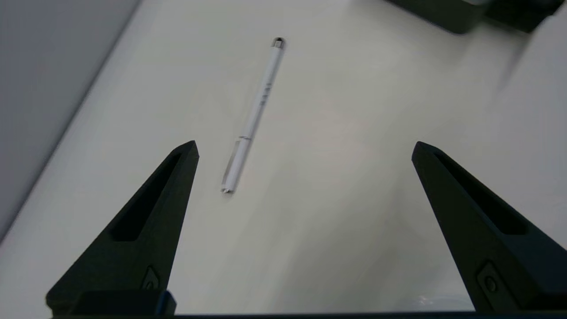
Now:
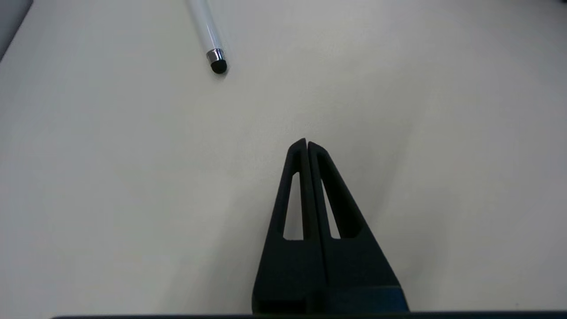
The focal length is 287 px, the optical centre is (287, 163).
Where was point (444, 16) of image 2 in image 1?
[357, 37]
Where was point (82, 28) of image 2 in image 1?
[141, 51]
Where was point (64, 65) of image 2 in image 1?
[129, 73]
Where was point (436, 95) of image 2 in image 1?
[348, 88]
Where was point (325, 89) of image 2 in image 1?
[276, 84]
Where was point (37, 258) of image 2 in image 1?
[107, 182]
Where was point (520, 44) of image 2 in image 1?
[407, 54]
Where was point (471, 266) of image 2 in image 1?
[364, 200]
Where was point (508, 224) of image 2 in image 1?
[392, 173]
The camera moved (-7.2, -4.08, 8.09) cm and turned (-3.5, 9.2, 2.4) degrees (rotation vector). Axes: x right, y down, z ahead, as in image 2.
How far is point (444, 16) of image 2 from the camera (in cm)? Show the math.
Same point in image 1: (357, 37)
Lens distortion: small
Without the rotation = (357, 37) rotated by (3.5, -9.2, -2.4) degrees = (305, 17)
Shift in x = 305 - 444 = -139 px
Pixels from centre = 305 - 287 = 18 px
Depth = (focal length * move right - pixels from centre * move ahead) / shift = (287 * (-7.2) - 18 * 8.09) / (-139) = (-2066.4 - 145.62) / (-139) = -2212.02 / (-139) = 15.9 cm
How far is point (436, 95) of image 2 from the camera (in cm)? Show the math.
Same point in image 1: (348, 88)
Lens distortion: small
Without the rotation = (348, 88) rotated by (3.5, -9.2, -2.4) degrees = (298, 69)
Shift in x = 298 - 436 = -138 px
Pixels from centre = 298 - 287 = 11 px
Depth = (focal length * move right - pixels from centre * move ahead) / shift = (287 * (-7.2) - 11 * 8.09) / (-138) = (-2066.4 - 88.99) / (-138) = -2155.39 / (-138) = 15.6 cm
